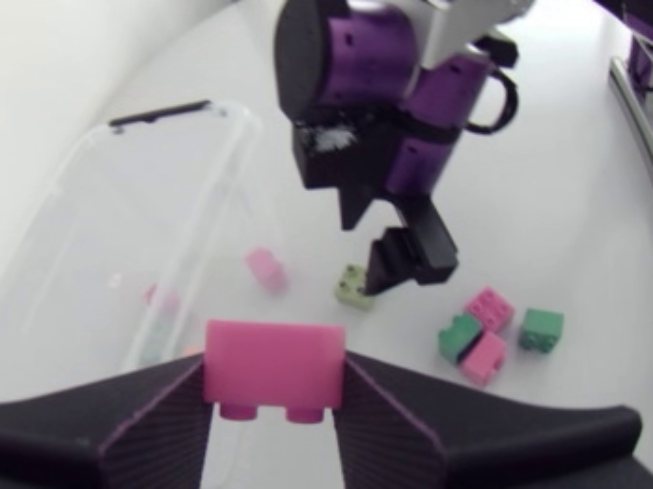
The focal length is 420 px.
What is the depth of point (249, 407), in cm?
9.8
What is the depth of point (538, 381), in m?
0.268
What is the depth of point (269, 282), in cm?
39.0
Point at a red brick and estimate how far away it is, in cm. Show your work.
Position in the image: (275, 372)
Endpoints: (271, 406), (275, 324)
Span in the image = √((275 - 271)² + (406 - 324)²) = 82 px
True span ≈ 2.0 cm
Distance from the camera = focal length · true span / span in the image = 420 · 2.0 / 82 = 10.2 cm
